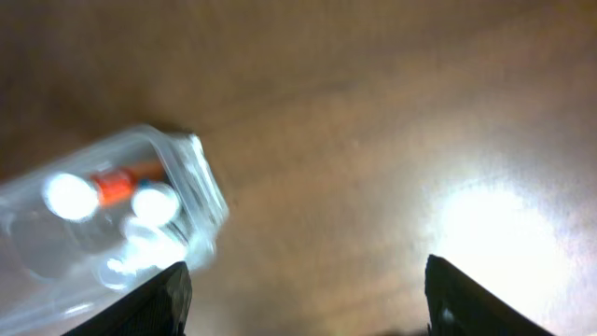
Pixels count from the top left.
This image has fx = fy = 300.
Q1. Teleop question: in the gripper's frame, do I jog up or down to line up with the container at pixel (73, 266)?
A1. down

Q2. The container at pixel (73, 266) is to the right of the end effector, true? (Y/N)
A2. N

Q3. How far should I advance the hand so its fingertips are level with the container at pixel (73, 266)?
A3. around 0.229 metres

